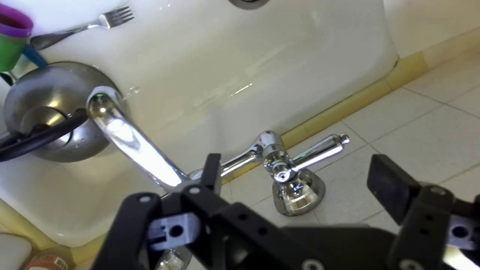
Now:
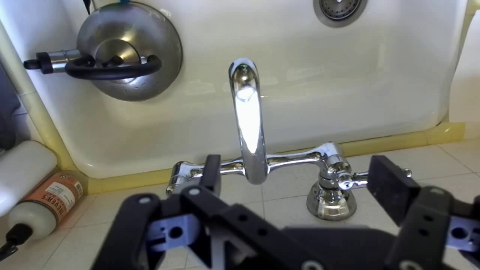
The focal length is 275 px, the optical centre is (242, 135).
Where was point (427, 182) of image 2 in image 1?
[396, 133]
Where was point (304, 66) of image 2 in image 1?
[244, 58]
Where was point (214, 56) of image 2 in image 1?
[152, 84]
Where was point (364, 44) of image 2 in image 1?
[294, 12]
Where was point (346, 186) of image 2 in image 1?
[282, 178]
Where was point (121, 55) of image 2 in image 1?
[47, 121]
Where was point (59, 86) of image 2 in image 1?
[7, 172]
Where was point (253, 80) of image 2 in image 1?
[115, 109]
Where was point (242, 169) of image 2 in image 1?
hidden
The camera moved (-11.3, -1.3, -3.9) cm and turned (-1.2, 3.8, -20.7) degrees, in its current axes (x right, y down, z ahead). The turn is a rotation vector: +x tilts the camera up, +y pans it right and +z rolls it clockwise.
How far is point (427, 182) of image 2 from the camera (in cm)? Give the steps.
In image 1: (396, 133)
Lens distortion: small
Corrected for the turn = (396, 133) rotated by (1.2, -3.8, 20.7) degrees = (365, 177)
Shift in x = 365 − 427 = -62 px
Pixels from centre = 365 − 242 = 123 px
Depth = (focal length × move right − pixels from centre × move ahead) ÷ shift = (275 × (-11.3) − 123 × (-3.9)) ÷ (-62) = (-3107.5 − (-479.7)) ÷ (-62) = -2627.8 ÷ (-62) = 42.4 cm
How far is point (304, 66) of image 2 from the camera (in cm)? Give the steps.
In image 1: (244, 58)
Lens distortion: small
Corrected for the turn = (244, 58) rotated by (1.2, -3.8, 20.7) degrees = (254, 54)
Shift in x = 254 − 304 = -50 px
Pixels from centre = 254 − 242 = 12 px
Depth = (focal length × move right − pixels from centre × move ahead) ÷ shift = (275 × (-11.3) − 12 × (-3.9)) ÷ (-50) = (-3107.5 − (-46.8)) ÷ (-50) = -3060.7 ÷ (-50) = 61.2 cm
